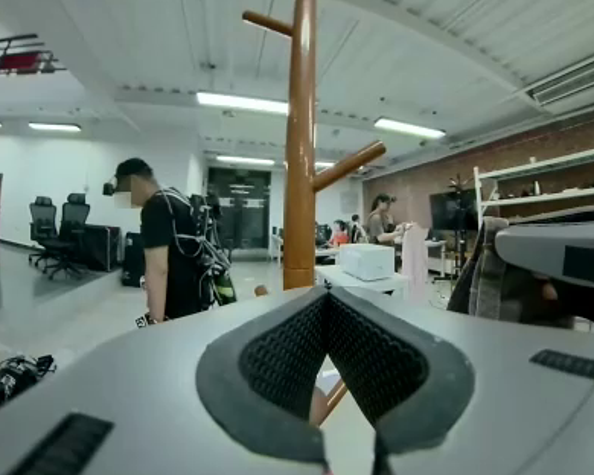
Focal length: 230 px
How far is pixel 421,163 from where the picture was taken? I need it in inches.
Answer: Its depth is about 166.1 in.
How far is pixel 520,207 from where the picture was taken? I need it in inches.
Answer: Its depth is about 97.6 in.
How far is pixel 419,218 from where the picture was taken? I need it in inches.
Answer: Its depth is about 172.6 in.
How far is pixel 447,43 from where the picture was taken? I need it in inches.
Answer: Its depth is about 46.4 in.
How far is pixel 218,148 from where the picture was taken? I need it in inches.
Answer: Its depth is about 177.0 in.
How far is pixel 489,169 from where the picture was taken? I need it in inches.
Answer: Its depth is about 116.0 in.
